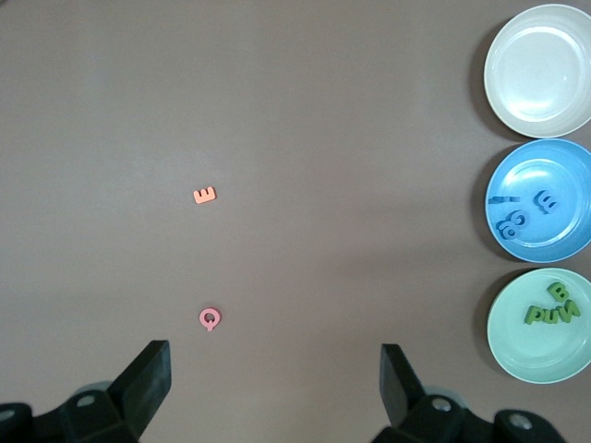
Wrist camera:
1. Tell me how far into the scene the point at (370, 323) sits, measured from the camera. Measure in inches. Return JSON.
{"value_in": 23.8}
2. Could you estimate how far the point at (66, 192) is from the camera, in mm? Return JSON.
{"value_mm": 574}
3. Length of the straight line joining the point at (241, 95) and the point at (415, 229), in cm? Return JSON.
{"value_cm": 35.4}
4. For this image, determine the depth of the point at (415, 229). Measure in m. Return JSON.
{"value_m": 0.590}
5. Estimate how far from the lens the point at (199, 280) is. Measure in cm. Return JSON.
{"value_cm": 59.3}
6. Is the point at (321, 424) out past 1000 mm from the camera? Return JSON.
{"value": false}
